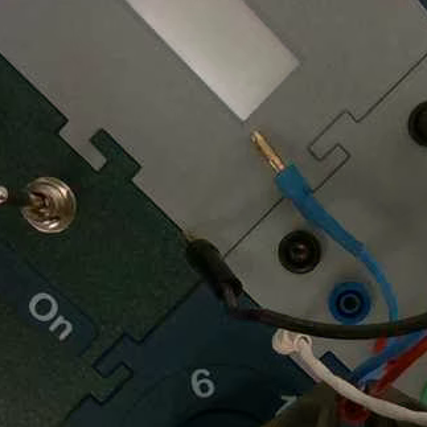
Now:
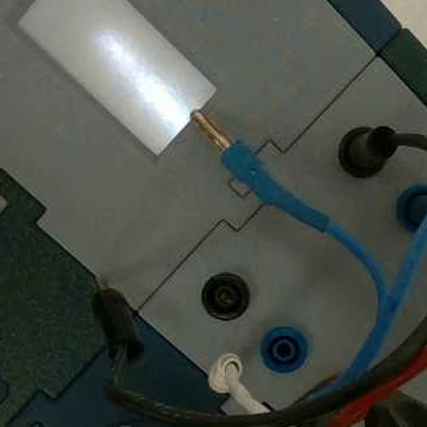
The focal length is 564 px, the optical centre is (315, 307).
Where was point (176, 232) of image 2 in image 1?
[257, 191]
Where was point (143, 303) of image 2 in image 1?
[225, 255]
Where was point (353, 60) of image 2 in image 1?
[425, 38]
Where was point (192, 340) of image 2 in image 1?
[266, 292]
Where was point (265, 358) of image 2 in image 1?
[332, 310]
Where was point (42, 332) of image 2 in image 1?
[132, 280]
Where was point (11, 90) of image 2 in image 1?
[115, 58]
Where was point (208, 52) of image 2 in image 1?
[294, 27]
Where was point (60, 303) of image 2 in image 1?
[149, 253]
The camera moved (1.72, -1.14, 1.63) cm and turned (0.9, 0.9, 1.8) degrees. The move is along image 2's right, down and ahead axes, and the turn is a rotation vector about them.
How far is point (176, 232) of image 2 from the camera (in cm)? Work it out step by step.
In image 1: (257, 191)
Lens distortion: small
With the camera's turn undone = (257, 191) rotated by (-0.9, -0.9, -1.8) degrees = (245, 202)
Shift in x = 245 - 176 = 69 px
Pixels from centre = 245 - 315 = -70 px
Depth = (focal length * move right - pixels from centre * move ahead) / shift = (564 * 1.72 - (-70) * 1.63) / 69 = (970.08 - (-114.1)) / 69 = 1084.18 / 69 = 15.7 cm
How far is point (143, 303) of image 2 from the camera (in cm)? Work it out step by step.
In image 1: (225, 255)
Lens distortion: small
With the camera's turn undone = (225, 255) rotated by (-0.9, -0.9, -1.8) degrees = (215, 267)
Shift in x = 215 - 143 = 72 px
Pixels from centre = 215 - 315 = -100 px
Depth = (focal length * move right - pixels from centre * move ahead) / shift = (564 * 1.72 - (-100) * 1.63) / 72 = (970.08 - (-163)) / 72 = 1133.08 / 72 = 15.7 cm
